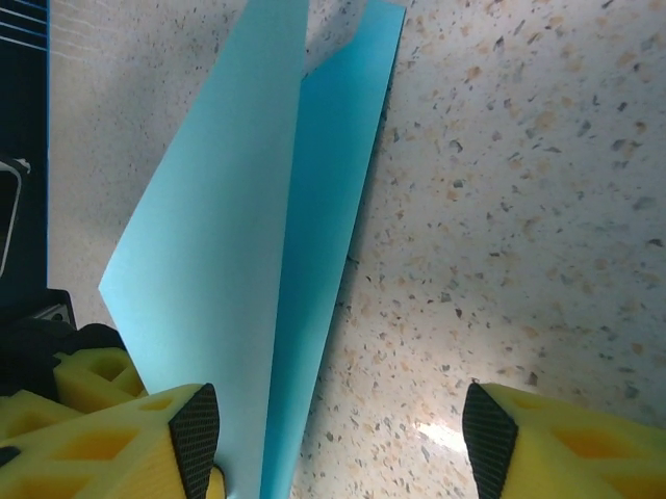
Q1. Tell me the distance from the camera to the surface at 439,80. Roughly is fine.
A1. Roughly 12 cm

Q2. Estimate depth: the surface at 121,185. Roughly is fine.
A2. Roughly 32 cm

Q3. Range to the surface at 427,116? Roughly is fine.
A3. Roughly 12 cm

Q4. Need the camera-distance difference: the surface at 116,149 minus the surface at 629,442. Roughly is fine.
A4. Roughly 27 cm

